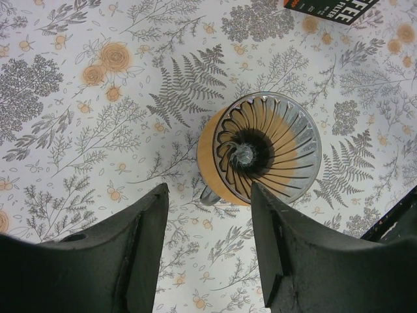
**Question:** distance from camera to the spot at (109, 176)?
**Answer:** Its depth is about 36 cm.

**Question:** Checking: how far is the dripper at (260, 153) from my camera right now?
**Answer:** 30 cm.

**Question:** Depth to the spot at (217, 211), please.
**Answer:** Looks like 39 cm.

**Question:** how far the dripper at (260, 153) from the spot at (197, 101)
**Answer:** That's roughly 15 cm.

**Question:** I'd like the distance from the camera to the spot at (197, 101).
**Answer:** Estimated at 40 cm.

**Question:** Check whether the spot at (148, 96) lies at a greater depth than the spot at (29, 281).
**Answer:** yes

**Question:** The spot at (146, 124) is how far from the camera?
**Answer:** The camera is 38 cm from the spot at (146, 124).

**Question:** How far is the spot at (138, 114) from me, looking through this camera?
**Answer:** About 38 cm from the camera.

